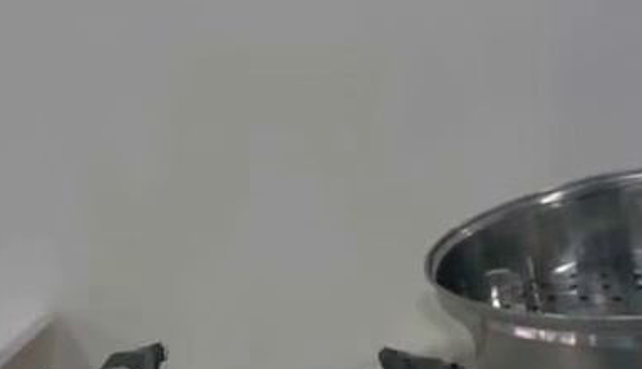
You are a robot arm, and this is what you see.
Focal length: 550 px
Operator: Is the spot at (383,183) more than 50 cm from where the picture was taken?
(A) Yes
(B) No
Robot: A
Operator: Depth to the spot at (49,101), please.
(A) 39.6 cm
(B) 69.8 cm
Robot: B
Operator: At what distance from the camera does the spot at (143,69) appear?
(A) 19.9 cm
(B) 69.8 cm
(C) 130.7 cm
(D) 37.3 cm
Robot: B
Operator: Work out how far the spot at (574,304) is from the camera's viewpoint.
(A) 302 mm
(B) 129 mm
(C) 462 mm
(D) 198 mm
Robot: C
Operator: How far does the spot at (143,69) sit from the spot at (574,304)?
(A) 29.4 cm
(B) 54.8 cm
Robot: B
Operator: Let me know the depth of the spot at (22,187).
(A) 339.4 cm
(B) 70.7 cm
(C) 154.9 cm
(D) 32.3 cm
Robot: B
